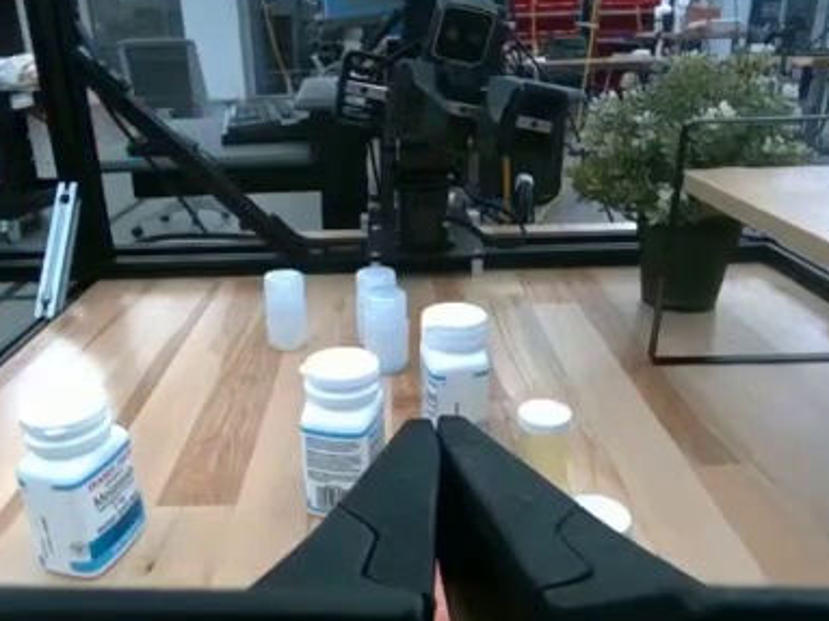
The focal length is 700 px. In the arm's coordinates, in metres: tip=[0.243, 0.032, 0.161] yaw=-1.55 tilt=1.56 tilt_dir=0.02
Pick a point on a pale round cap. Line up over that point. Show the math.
Pale round cap: at (544, 414)
Going straight down, the gripper lands: below the image
Gap right in the image ≈ 0.077 m
Gap up in the image ≈ 0.223 m
Image right, in the arm's axes = (cos(yaw), sin(yaw)) = (cos(-1.55), sin(-1.55)) = (0.021, -1.000)
Image up, in the arm's axes = (-sin(yaw), cos(yaw)) = (1.000, 0.021)
Move = gap right · image right + gap up · image up = 0.077 · (0.021, -1.000) + 0.223 · (1.000, 0.021) = (0.225, -0.072) m
New position = tip + move = (0.243, 0.032) + (0.225, -0.072) = (0.468, -0.040) m
Length of the move = √(0.225² + (-0.072)²) = 0.236 m
Lined up before moving (within 0.02 m)? 0.236 ≥ 0.02, so no
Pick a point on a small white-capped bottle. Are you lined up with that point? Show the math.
Small white-capped bottle: at (343, 412)
Going straight down, the gripper lands: below the image
Gap right in the image ≈ -0.026 m
Gap up in the image ≈ 0.227 m
Image right, in the arm's axes = (cos(yaw), sin(yaw)) = (cos(-1.55), sin(-1.55)) = (0.021, -1.000)
Image up, in the arm's axes = (-sin(yaw), cos(yaw)) = (1.000, 0.021)
Move = gap right · image right + gap up · image up = -0.026 · (0.021, -1.000) + 0.227 · (1.000, 0.021) = (0.226, 0.031) m
New position = tip + move = (0.243, 0.032) + (0.226, 0.031) = (0.469, 0.063) m
Length of the move = √(0.226² + 0.031²) = 0.228 m
Lined up (within 0.02 m)? 0.228 ≥ 0.02, so no
